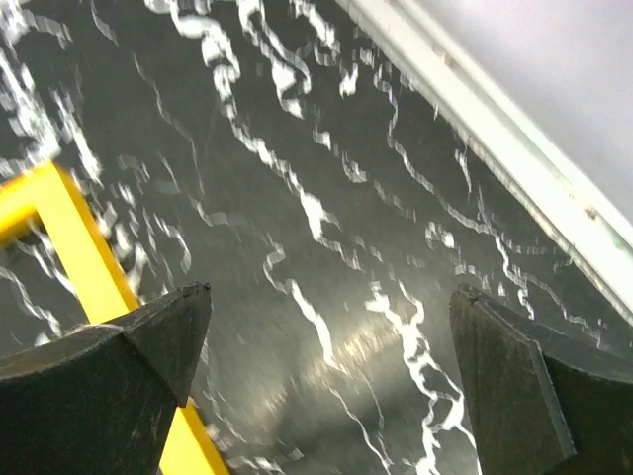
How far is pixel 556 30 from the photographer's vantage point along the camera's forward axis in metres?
0.246

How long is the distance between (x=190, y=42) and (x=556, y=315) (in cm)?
31.6

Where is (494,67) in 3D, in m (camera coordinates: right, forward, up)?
(0.129, 0.303, 0.124)

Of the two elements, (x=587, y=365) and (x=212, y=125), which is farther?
(x=212, y=125)

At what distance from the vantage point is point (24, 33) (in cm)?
35.4

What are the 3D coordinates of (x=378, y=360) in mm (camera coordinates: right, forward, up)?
(35, 237, -69)

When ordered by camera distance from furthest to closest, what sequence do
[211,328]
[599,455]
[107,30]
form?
1. [107,30]
2. [211,328]
3. [599,455]

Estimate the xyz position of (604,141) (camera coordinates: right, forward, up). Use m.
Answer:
(0.184, 0.259, 0.061)

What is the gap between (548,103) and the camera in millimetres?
279

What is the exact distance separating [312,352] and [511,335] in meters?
0.164

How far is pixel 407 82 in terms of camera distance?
0.296m

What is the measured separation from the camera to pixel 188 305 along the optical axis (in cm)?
13.0

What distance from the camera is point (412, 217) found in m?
0.263

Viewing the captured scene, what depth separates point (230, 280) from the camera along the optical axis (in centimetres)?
26.3

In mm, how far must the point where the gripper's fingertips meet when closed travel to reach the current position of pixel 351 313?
103

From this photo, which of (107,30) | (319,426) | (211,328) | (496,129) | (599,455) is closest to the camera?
(599,455)

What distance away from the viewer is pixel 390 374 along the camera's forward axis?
23.4cm

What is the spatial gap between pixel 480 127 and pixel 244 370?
0.215m

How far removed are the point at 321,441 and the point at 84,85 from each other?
11.75 inches

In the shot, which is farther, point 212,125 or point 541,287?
point 212,125

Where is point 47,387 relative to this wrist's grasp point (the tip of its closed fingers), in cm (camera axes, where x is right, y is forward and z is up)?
(-4.7, -7.8, -0.5)

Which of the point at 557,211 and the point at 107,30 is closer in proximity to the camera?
the point at 557,211

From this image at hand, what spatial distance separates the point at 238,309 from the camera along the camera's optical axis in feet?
0.840

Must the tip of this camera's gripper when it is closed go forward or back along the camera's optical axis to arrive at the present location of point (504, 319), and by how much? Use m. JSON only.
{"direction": "back", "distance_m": 0.047}

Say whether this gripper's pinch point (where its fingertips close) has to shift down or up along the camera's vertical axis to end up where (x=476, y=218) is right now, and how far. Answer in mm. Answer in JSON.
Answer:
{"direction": "up", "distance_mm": 31}

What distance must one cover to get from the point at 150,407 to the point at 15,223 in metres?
0.234

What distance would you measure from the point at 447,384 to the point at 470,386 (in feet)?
0.382
